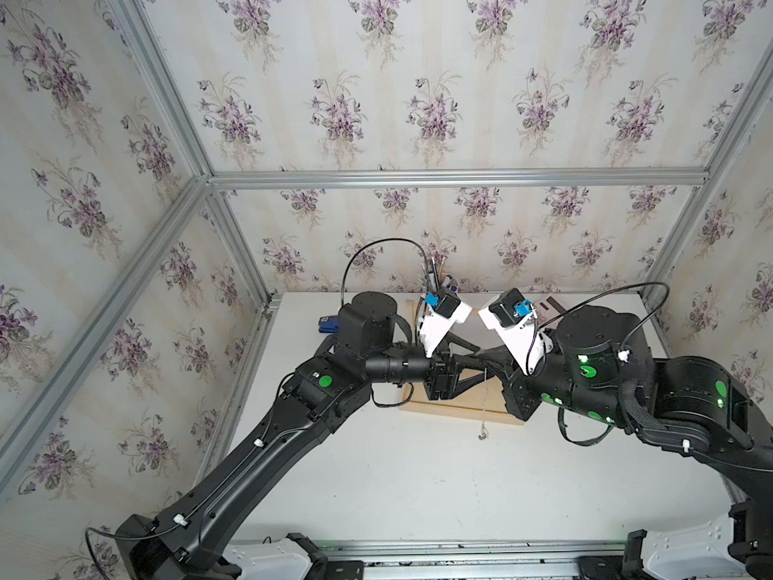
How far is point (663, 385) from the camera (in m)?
0.376
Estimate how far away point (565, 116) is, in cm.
89.6
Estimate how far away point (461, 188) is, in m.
1.021
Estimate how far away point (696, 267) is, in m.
1.048
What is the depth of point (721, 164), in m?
0.933
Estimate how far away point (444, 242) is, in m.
1.140
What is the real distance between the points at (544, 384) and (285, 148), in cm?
83.8
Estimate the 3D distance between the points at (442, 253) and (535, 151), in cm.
36.9
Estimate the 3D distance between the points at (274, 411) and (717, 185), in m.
1.090
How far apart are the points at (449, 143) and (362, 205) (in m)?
0.274
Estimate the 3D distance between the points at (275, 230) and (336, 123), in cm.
35.5
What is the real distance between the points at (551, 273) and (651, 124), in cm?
45.7
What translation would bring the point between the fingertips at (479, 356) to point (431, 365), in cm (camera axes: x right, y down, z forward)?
-6.6, 1.2, 0.5
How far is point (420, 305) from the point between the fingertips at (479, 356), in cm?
10.5
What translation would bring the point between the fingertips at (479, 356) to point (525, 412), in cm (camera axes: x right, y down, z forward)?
4.7, 6.1, -7.7
